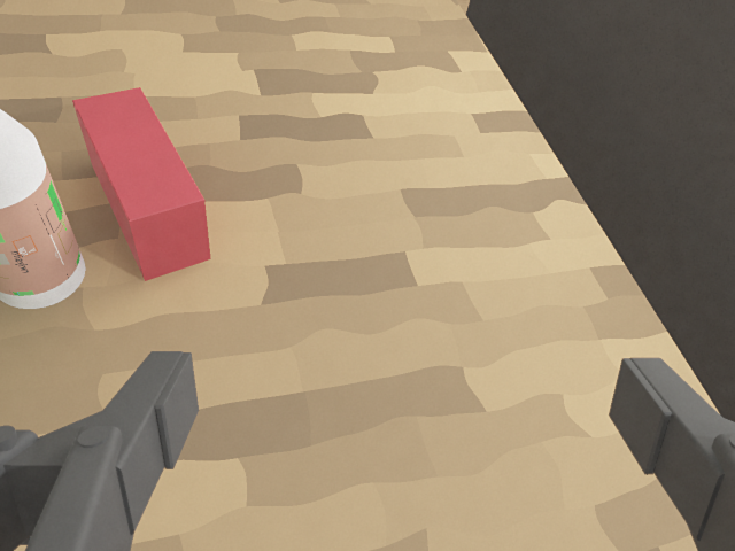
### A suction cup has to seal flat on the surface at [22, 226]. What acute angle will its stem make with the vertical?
90 deg.

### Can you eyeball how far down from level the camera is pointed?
52 deg.

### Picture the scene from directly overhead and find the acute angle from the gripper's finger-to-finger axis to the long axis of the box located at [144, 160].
58 deg.

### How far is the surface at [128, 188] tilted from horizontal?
0 deg.

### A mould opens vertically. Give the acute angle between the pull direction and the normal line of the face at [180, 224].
90 deg.

